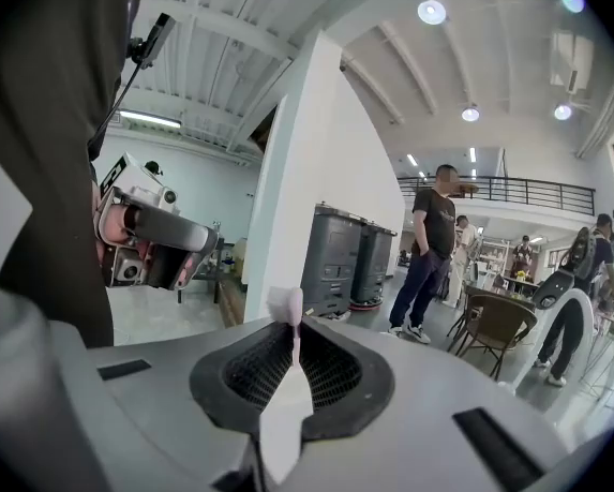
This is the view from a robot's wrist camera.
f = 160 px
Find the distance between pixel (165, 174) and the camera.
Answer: 279.1 centimetres or so.
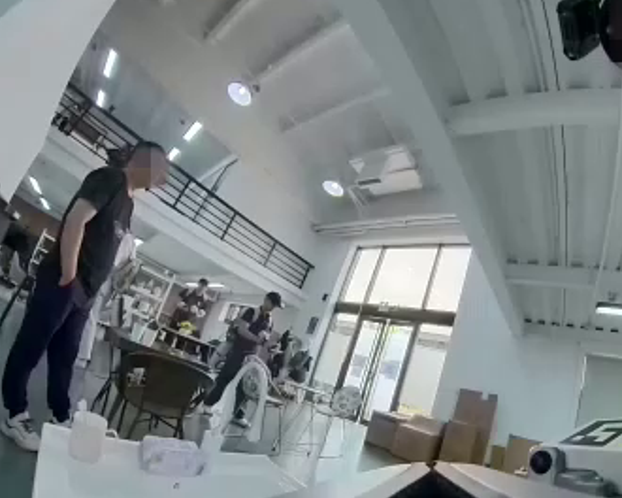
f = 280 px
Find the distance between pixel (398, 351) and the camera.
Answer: 526.3 centimetres or so.
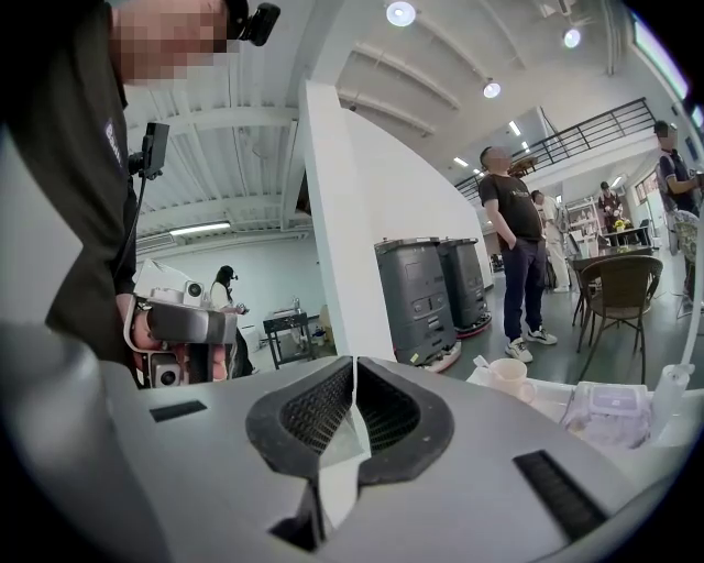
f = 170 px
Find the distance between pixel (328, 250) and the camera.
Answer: 74.5 centimetres or so.
